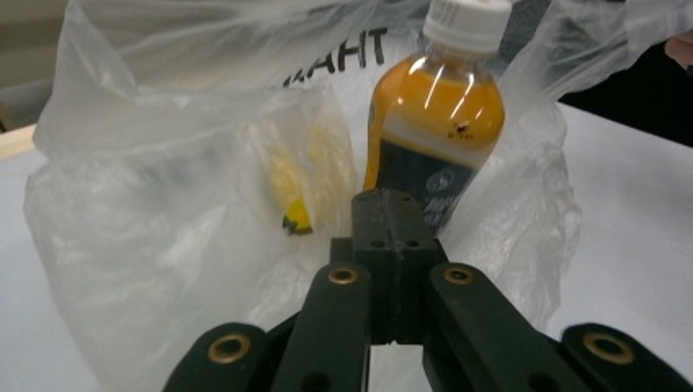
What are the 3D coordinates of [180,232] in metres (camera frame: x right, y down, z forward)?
(-0.101, 0.022, 0.215)

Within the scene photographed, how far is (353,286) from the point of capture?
69mm

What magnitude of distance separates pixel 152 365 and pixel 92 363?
0.100 feet

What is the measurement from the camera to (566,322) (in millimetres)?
226

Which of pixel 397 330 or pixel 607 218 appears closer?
pixel 397 330

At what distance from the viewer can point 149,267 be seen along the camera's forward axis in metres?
0.200

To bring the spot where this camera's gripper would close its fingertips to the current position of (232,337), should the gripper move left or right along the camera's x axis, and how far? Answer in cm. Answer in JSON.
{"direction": "left", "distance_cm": 2.9}

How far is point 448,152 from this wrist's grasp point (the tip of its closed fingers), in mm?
51

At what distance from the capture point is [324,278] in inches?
2.81

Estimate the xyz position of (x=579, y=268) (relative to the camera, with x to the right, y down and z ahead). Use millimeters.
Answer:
(173, 54, 262)

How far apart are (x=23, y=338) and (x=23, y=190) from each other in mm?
122

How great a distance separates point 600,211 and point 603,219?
1.0 cm

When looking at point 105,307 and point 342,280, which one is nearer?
point 342,280

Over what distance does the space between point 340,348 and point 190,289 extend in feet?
0.548

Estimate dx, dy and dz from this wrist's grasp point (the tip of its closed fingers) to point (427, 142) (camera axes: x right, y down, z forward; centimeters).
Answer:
(2.3, -2.9, 3.0)

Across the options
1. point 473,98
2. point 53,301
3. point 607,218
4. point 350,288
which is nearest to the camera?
point 350,288

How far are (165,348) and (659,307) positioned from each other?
1.032 ft

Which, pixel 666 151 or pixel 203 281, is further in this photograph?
pixel 666 151

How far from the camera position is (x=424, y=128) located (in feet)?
0.464

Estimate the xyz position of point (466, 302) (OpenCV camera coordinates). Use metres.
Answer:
(0.021, 0.019, 0.063)

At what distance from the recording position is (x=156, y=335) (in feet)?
0.582

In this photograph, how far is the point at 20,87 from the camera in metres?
1.152

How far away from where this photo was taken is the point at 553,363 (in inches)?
1.92

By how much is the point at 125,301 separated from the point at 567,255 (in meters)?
0.292

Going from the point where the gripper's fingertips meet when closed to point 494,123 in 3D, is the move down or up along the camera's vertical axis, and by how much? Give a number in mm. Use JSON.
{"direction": "up", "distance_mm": 37}

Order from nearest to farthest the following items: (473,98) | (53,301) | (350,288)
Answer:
(350,288), (473,98), (53,301)

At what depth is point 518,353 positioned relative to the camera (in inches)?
2.00
